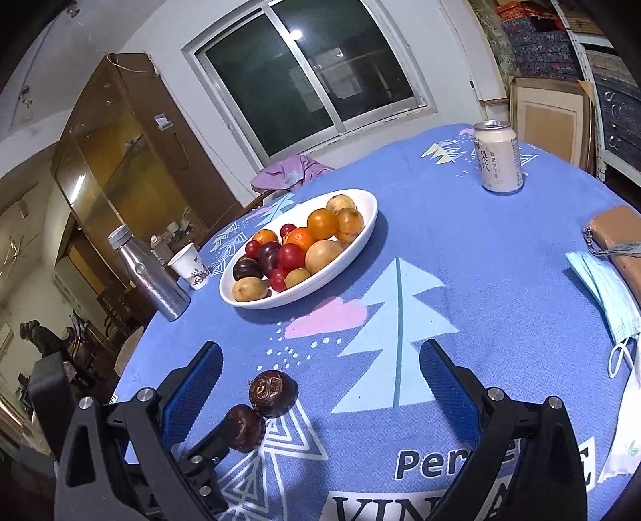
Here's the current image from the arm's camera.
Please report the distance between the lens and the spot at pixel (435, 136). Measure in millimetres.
Around 492 millimetres.
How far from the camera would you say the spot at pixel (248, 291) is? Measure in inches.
Around 11.1 inches.
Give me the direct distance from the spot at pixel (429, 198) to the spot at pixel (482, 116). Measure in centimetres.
Around 133.1 centimetres.
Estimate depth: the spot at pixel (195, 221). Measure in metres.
Around 1.237 metres.
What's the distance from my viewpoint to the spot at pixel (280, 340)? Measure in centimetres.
Around 25.1 centimetres.
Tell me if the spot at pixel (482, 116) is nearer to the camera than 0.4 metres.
No.
